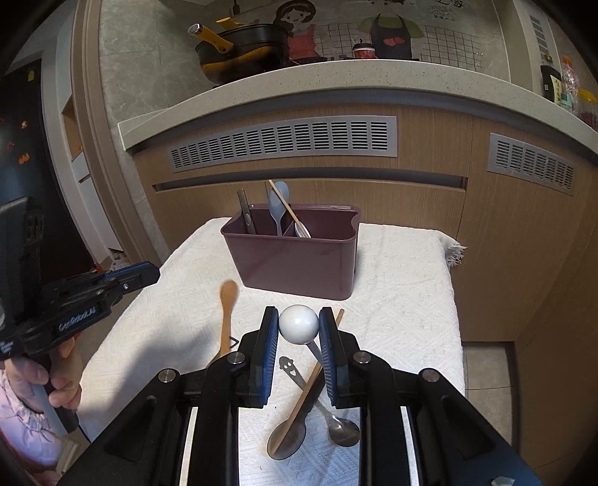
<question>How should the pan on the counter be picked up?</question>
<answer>Grip it firmly by its handle and keep it level.</answer>
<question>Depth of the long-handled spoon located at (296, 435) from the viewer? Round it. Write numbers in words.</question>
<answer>seven inches</answer>
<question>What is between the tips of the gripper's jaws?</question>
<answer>A rounded, shiny white object</answer>
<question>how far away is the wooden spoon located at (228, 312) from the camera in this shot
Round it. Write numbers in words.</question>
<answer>thirteen inches</answer>
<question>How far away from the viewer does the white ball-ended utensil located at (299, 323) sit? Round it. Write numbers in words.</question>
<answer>four inches</answer>
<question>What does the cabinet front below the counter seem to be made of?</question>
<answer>Wood or wood-look panels</answer>
